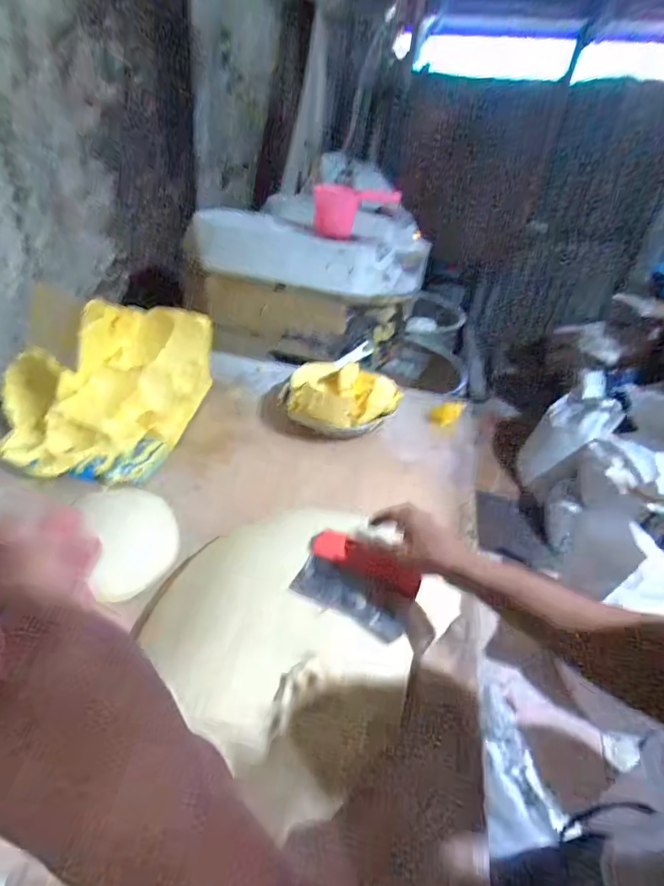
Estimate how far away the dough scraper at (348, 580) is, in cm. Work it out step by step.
Opposite edges: (310, 541), (414, 600)
Physical span ≈ 14.1 cm
Span in the image = √((414 - 310)² + (600 - 541)²) = 120 px
Focal length ≈ 440 px
Distance = focal length × physical span / span in the image = 440 × 14.1 / 120 = 51.7 cm
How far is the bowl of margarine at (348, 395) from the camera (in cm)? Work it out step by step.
Opposite edges: (280, 399), (402, 399)
Physical span ≈ 26.1 cm
Span in the image = 402 - 280 = 122 px
Distance = focal length × physical span / span in the image = 440 × 26.1 / 122 = 94.1 cm
